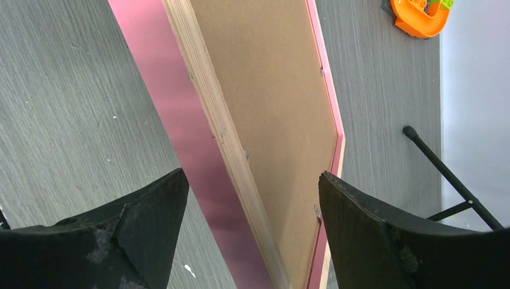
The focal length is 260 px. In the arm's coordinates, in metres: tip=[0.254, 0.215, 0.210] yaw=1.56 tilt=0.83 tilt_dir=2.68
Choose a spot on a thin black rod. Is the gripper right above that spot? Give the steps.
Thin black rod: pixel (408, 130)
Going straight down, the gripper lands at: (251, 174)
Offset right in the picture: about 0.402 m
Offset up in the picture: about -0.006 m, ignoring height (the point only appears above the landing spot because of the viewpoint)
Picture right, in the arm's axes = (cos(yaw), sin(yaw)) = (cos(1.56), sin(1.56)) = (0.011, 1.000)
Picture up, in the arm's axes = (-sin(yaw), cos(yaw)) = (-1.000, 0.011)
Move = offset right * picture right + offset up * picture up = 0.402 * (0.011, 1.000) + (-0.006) * (-1.000, 0.011) = (0.010, 0.402) m
New position = tip + move = (0.254, 0.215) + (0.010, 0.402) = (0.264, 0.617) m
Length of the move = sqrt(0.010^2 + 0.402^2) = 0.402 m
Lined up (within 0.02 m)? 0.402 >= 0.02, so no
